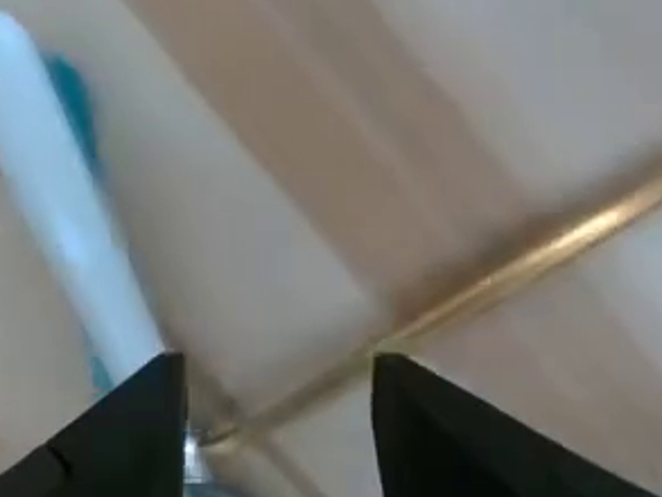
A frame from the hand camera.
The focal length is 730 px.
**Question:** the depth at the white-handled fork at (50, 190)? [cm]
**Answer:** About 14.0 centimeters.

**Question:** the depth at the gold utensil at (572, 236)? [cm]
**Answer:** About 15.7 centimeters.

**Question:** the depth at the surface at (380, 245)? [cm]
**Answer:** About 15.5 centimeters.

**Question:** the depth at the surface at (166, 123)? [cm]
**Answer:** About 14.5 centimeters.

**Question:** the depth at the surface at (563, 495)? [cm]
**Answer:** About 6.8 centimeters.

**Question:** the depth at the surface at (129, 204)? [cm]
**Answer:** About 15.0 centimeters.

